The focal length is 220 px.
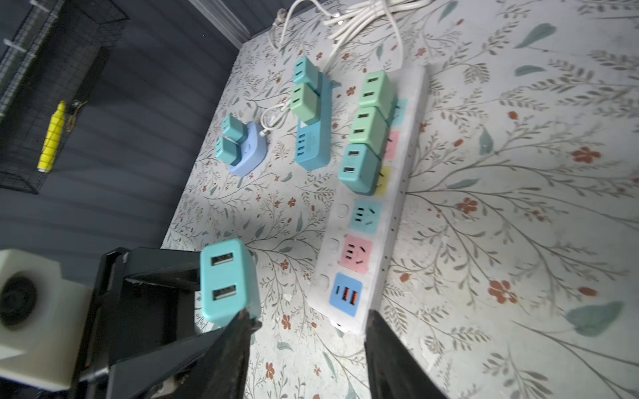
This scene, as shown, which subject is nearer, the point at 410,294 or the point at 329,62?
the point at 410,294

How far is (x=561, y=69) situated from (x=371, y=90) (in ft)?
0.573

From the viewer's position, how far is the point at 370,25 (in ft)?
1.290

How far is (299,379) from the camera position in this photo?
0.281 meters

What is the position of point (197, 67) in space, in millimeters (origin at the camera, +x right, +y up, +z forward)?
(-342, 368, 694)

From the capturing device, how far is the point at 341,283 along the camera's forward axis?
253 mm

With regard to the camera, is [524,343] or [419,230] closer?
[524,343]

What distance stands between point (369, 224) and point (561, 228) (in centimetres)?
15.4

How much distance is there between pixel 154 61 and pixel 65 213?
423 millimetres

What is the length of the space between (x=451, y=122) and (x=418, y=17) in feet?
0.610

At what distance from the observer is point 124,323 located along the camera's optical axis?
0.466 feet

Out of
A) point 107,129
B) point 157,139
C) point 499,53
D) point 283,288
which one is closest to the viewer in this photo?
point 499,53

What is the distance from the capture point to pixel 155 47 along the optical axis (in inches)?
24.03

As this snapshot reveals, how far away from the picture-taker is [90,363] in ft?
0.428

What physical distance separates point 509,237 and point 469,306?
6.8 centimetres

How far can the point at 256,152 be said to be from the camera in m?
0.452

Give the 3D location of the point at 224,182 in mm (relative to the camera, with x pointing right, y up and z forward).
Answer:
(-203, 27, 545)

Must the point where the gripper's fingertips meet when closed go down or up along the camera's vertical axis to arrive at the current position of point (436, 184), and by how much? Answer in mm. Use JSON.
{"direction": "up", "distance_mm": 61}

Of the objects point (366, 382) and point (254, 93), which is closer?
point (366, 382)

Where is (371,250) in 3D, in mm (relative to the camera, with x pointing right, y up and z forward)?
(69, -57, 242)

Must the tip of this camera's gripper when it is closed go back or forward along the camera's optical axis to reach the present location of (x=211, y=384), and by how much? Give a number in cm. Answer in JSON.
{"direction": "back", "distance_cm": 3.7}

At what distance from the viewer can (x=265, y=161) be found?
465 millimetres

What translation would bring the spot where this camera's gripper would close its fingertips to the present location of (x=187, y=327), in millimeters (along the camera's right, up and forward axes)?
(-96, -50, 87)

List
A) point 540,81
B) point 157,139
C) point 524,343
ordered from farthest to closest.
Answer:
point 157,139 > point 540,81 > point 524,343

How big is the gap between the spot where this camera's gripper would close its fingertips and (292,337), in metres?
0.249

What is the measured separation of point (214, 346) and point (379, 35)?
17.61 inches

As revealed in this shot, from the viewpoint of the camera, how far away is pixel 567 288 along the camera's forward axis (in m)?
0.171
